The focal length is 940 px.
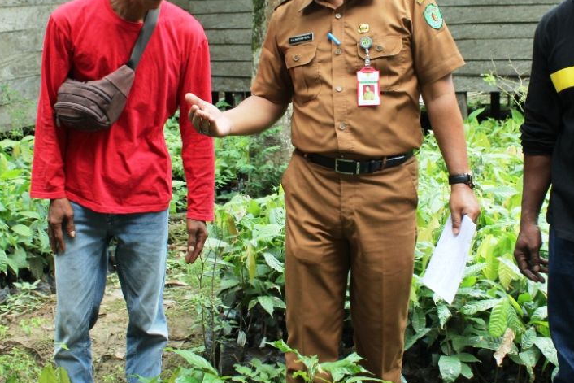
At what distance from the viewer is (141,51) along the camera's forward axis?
3574mm

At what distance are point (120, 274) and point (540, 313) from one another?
1.78 metres

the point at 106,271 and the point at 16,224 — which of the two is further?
the point at 16,224

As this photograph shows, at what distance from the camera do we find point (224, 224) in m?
4.97

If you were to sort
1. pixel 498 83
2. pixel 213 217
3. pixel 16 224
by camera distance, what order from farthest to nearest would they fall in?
pixel 498 83 > pixel 16 224 > pixel 213 217

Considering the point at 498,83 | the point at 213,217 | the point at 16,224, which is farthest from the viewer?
the point at 498,83

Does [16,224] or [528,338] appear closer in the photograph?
[528,338]

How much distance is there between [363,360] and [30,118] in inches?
321

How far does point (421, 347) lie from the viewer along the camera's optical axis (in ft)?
14.0

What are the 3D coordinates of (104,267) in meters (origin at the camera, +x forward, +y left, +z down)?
(3.76, 0.72, 0.30)

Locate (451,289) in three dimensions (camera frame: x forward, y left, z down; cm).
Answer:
(325, -57, 34)

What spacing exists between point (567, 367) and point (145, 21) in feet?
6.48

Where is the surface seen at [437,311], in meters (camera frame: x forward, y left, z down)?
(4.16, -0.67, 0.53)

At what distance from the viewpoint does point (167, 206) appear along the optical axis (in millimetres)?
3742

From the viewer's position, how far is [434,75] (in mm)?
3303

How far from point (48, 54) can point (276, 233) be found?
1587 mm

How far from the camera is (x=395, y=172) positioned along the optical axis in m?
3.34

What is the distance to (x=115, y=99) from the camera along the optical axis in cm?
348

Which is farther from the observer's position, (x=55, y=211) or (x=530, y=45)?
(x=530, y=45)

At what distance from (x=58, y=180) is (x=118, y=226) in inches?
11.3

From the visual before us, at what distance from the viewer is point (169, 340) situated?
5.32 m

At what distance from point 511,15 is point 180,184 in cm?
542

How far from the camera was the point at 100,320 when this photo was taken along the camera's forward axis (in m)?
5.73
